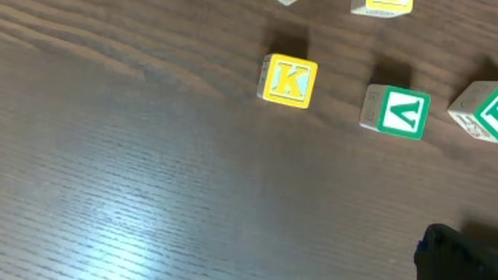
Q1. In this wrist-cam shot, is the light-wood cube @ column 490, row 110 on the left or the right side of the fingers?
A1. right

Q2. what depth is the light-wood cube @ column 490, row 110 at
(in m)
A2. 0.286 m

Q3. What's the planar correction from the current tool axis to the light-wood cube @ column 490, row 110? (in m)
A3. right by 0.192 m, down by 0.064 m

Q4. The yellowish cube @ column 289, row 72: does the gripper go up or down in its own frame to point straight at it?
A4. down

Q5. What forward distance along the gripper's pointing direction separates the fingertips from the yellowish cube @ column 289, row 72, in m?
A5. 0.191 m

